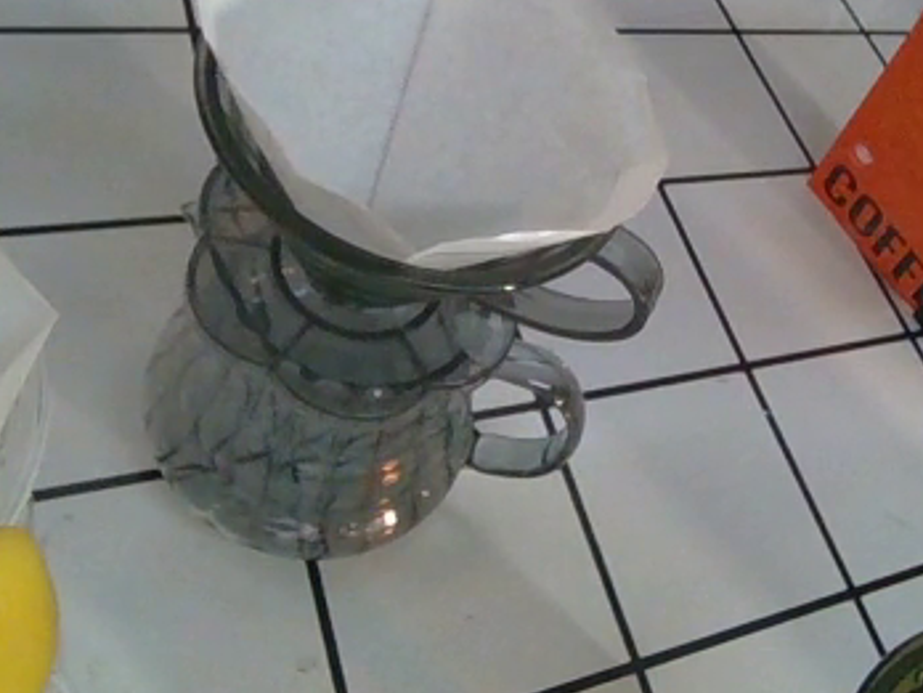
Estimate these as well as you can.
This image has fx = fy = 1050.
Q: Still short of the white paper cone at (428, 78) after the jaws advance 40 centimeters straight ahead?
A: No.
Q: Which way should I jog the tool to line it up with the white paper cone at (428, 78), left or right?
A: Left.
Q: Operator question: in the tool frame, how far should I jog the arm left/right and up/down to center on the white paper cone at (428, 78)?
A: Left 3.6 centimeters; down 2.3 centimeters.
